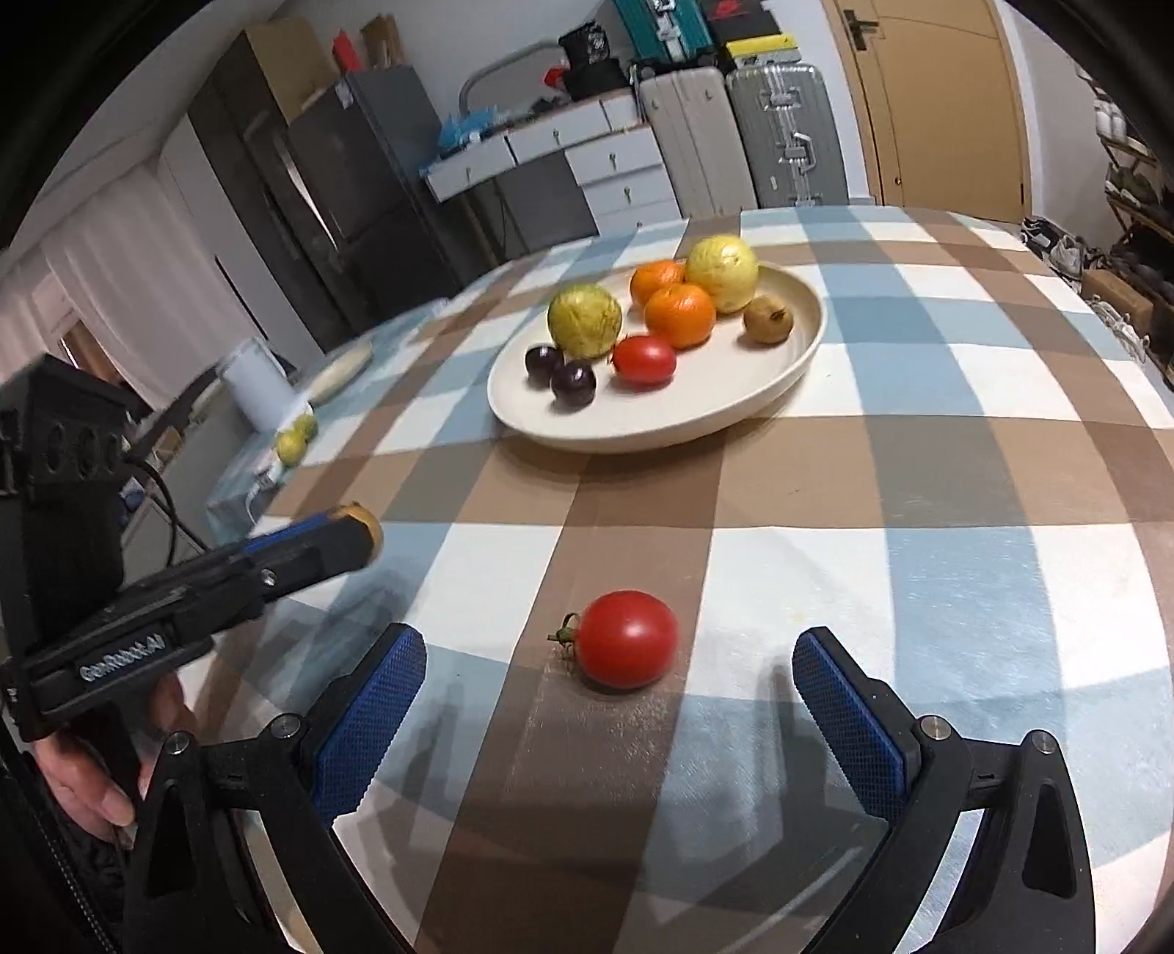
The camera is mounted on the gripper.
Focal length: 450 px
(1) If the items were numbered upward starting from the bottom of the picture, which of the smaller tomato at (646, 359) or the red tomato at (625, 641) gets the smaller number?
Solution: The red tomato.
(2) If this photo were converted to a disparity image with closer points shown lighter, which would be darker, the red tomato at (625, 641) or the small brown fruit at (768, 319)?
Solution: The small brown fruit.
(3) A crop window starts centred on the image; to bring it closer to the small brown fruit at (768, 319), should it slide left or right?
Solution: Right.
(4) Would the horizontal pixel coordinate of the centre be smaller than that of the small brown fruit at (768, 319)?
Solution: Yes.
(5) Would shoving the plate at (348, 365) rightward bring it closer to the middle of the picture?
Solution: Yes.
